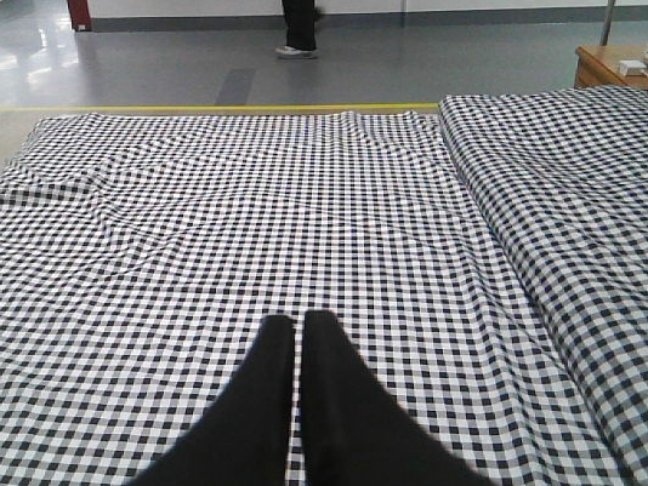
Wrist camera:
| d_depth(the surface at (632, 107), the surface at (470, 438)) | 23.1 inches |
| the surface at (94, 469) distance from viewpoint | 24.7 inches |
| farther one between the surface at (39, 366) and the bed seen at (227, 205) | the bed seen at (227, 205) |
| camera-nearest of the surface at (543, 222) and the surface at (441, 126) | the surface at (543, 222) |
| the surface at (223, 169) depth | 48.8 inches |
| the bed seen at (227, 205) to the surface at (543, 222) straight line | 21.3 inches |
